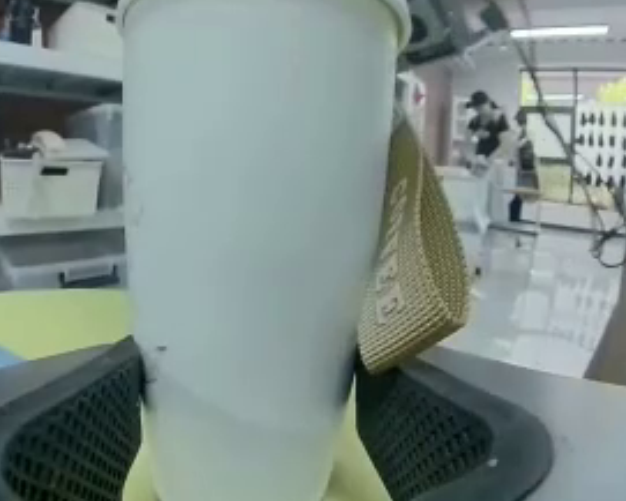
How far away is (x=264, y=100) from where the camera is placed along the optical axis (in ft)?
0.191

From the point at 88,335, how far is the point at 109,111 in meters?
0.770

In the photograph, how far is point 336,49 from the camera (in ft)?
0.195

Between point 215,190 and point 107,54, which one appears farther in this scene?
point 107,54

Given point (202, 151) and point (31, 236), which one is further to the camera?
point (31, 236)

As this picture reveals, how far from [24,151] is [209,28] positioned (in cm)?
86.8

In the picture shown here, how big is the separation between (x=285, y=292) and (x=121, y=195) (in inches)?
39.04

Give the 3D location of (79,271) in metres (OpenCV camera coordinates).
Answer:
(-0.622, 0.081, 0.831)

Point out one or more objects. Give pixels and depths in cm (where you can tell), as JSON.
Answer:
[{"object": "tan strap", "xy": [419, 264]}, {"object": "white bottle", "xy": [241, 255], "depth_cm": 6.7}]

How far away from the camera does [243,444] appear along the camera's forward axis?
0.277ft

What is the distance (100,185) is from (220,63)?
38.51 inches

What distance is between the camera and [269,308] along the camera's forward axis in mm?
72

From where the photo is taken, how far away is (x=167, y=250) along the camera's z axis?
7.0 cm

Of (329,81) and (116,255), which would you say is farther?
(116,255)

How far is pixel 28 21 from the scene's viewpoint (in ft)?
2.182

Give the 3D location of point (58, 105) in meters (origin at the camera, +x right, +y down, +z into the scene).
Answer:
(-1.026, -0.562, 1.100)

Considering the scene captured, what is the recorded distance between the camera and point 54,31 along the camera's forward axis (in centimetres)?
73.2

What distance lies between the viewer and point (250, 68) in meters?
0.056
